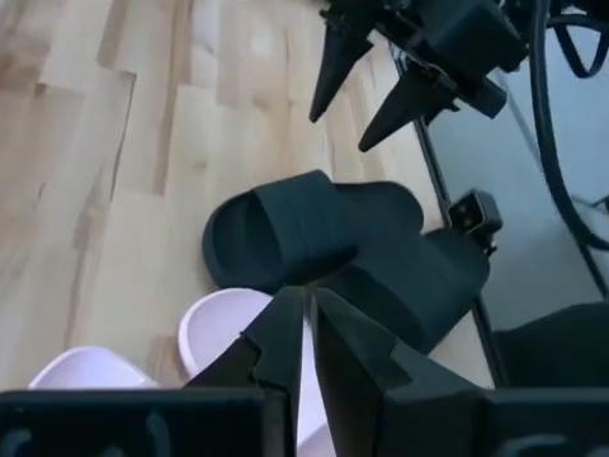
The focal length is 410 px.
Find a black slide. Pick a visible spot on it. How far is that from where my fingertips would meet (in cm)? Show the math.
Where the fingertips would meet: pixel (308, 305), depth ≈ 11.0 cm
Black slide: pixel (287, 230), depth ≈ 33.4 cm
Forward = object depth - fingertip depth = 33.4 - 11.0 = 22.4 cm
Right of the fingertips ≈ 0.4 cm
Down from the fingertips ≈ -2.1 cm
Total distance = √(forward² + right² + down²) = √(22.4² + 0.4² + (-2.1)²) = 22.5 cm
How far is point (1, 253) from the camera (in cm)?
30.5
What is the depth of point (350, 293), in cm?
32.9
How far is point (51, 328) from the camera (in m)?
0.29
